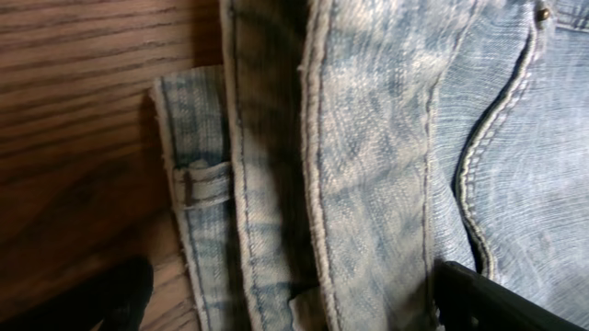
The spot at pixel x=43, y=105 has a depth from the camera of 8.5 cm.
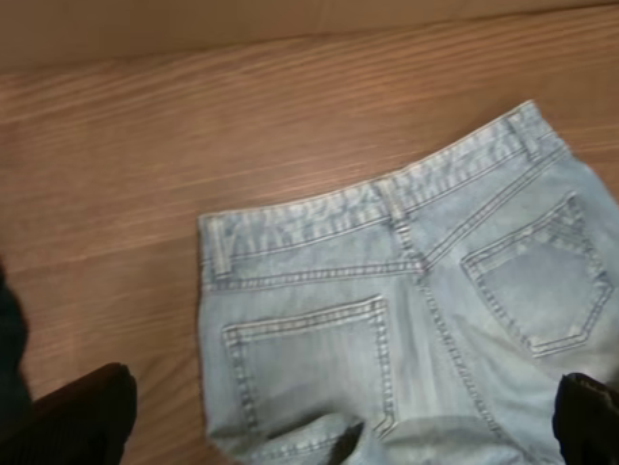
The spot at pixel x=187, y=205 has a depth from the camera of 38.2 cm.
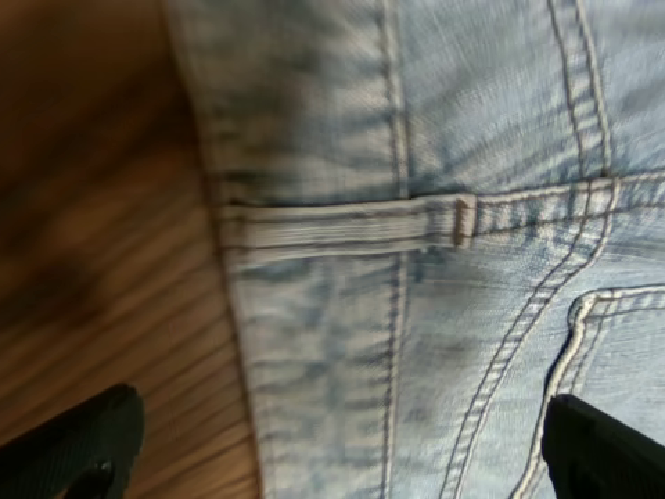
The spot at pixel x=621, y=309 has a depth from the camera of 15.3 cm.
